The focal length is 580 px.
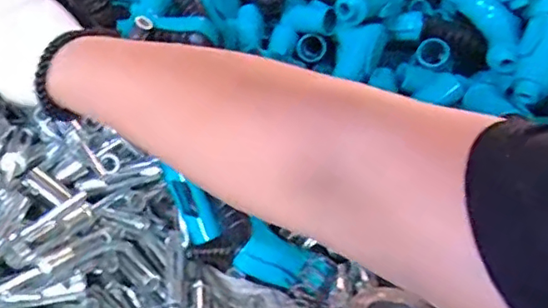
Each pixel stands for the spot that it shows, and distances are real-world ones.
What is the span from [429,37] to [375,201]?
0.402 metres

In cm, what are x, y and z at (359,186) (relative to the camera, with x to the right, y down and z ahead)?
(3.9, 1.5, 27.9)

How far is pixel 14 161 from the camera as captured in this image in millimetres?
451

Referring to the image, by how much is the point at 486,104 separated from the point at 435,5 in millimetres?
159

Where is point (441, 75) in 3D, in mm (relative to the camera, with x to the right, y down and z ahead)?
(175, -83, 630)

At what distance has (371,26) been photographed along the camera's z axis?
59.3 centimetres

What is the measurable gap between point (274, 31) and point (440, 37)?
0.582ft

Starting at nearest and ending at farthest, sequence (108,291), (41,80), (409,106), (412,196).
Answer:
(412,196)
(409,106)
(41,80)
(108,291)

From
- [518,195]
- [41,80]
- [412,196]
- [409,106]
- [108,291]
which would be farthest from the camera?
[108,291]

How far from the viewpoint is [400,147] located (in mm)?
284

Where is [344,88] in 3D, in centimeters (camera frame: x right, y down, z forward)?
(3.6, -3.4, 30.5)

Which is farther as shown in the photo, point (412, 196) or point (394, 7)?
point (394, 7)

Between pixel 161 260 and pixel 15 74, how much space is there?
20.4cm

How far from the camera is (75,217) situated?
1.445 ft

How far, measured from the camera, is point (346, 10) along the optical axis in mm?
578

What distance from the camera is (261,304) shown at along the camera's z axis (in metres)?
0.488

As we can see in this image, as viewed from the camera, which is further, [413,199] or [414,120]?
[414,120]

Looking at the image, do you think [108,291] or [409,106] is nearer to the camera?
[409,106]

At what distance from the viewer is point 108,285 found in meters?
0.480

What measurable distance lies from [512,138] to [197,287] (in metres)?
0.309

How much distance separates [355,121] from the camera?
0.293m

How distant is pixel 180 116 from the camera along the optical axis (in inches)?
13.67

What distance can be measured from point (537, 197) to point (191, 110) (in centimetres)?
18.8
